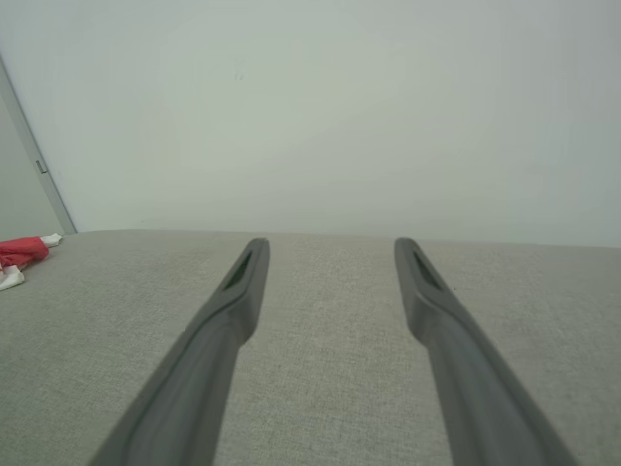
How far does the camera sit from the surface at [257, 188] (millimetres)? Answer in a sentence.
Along the camera's viewing axis, the surface at [257, 188] is 723 millimetres out.
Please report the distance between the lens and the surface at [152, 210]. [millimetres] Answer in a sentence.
The distance between the lens and the surface at [152, 210] is 848 millimetres.
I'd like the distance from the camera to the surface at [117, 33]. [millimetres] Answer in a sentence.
The estimated depth of the surface at [117, 33] from the camera is 670 millimetres.
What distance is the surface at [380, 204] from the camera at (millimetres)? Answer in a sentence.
By my estimate, the surface at [380, 204] is 650 millimetres from the camera.
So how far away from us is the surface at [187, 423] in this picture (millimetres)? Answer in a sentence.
Along the camera's viewing axis, the surface at [187, 423] is 60 millimetres out.
